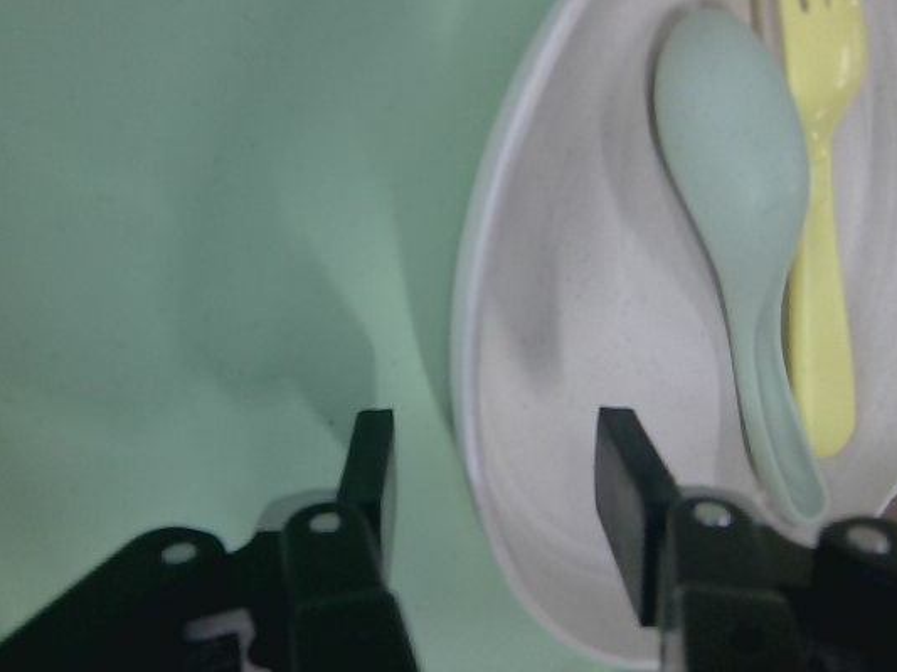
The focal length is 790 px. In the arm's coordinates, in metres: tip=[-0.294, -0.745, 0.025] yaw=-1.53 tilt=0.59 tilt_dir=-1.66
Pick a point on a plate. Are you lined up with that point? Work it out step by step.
Plate: at (564, 304)
Going straight down, the gripper lands at: (446, 418)
Gap right in the picture ~ 0.033 m
Gap up in the picture ~ 0.021 m
Picture right, in the arm's axes = (cos(yaw), sin(yaw)) = (cos(-1.53), sin(-1.53)) = (0.041, -0.999)
Picture up, in the arm's axes = (-sin(yaw), cos(yaw)) = (0.999, 0.041)
Move = gap right * picture right + gap up * picture up = 0.033 * (0.041, -0.999) + 0.021 * (0.999, 0.041) = (0.022, -0.032) m
New position = tip + move = (-0.294, -0.745) + (0.022, -0.032) = (-0.272, -0.777) m
Length of the move = sqrt(0.022**2 + (-0.032)**2) = 0.039 m
Lined up (within 0.02 m)? 0.039 >= 0.02, so no
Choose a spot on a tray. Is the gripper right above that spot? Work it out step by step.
Tray: at (143, 199)
Going straight down, the gripper lands at: (446, 418)
Gap right in the picture ~ -0.058 m
Gap up in the picture ~ 0.056 m
Picture right, in the arm's axes = (cos(yaw), sin(yaw)) = (cos(-1.53), sin(-1.53)) = (0.041, -0.999)
Picture up, in the arm's axes = (-sin(yaw), cos(yaw)) = (0.999, 0.041)
Move = gap right * picture right + gap up * picture up = -0.058 * (0.041, -0.999) + 0.056 * (0.999, 0.041) = (0.054, 0.060) m
New position = tip + move = (-0.294, -0.745) + (0.054, 0.060) = (-0.240, -0.685) m
Length of the move = sqrt(0.054**2 + 0.060**2) = 0.081 m
Lined up (within 0.02 m)? 0.081 >= 0.02, so no
